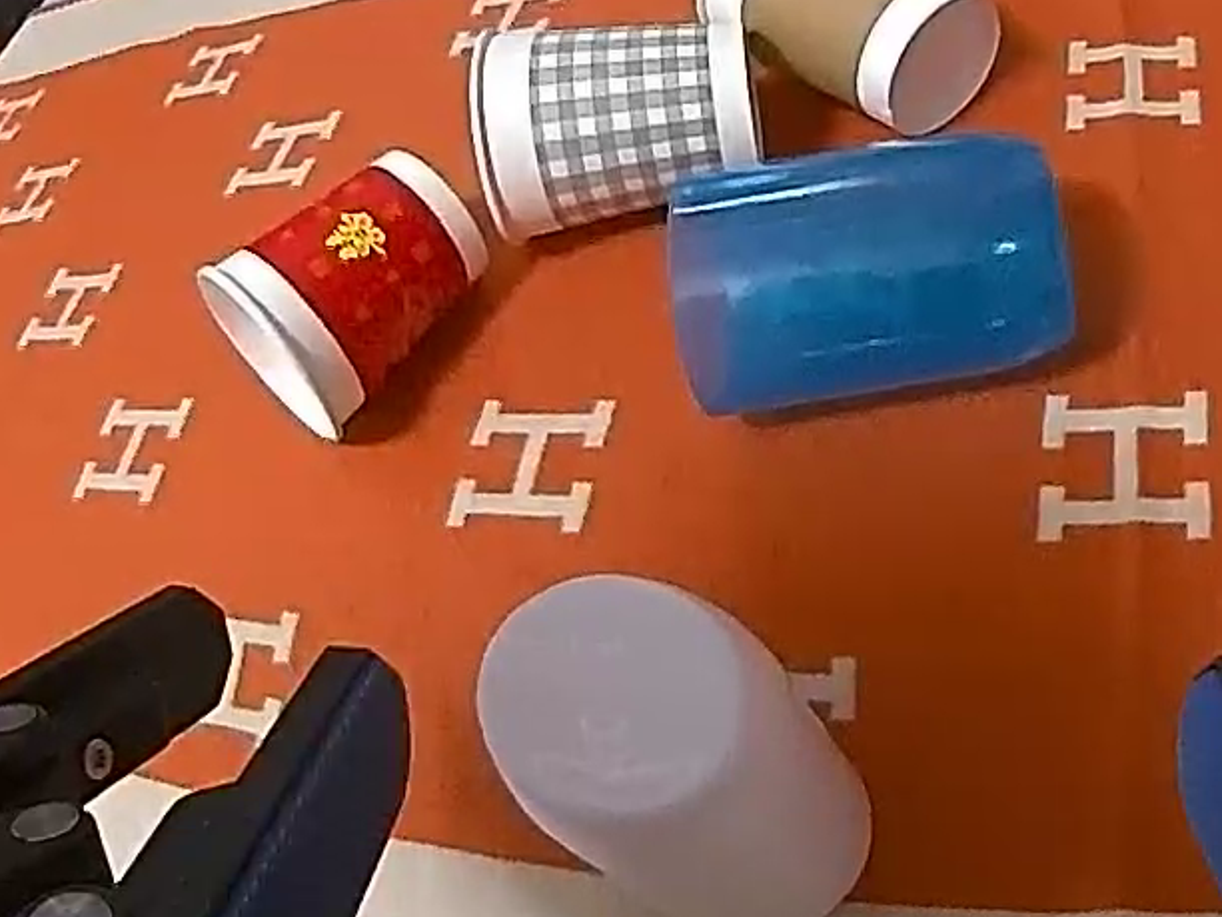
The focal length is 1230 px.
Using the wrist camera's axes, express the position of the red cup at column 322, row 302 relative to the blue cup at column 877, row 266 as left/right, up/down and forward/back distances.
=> 0.171 meters left, 0.007 meters down and 0.042 meters forward
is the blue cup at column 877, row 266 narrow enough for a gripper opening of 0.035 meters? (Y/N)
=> N
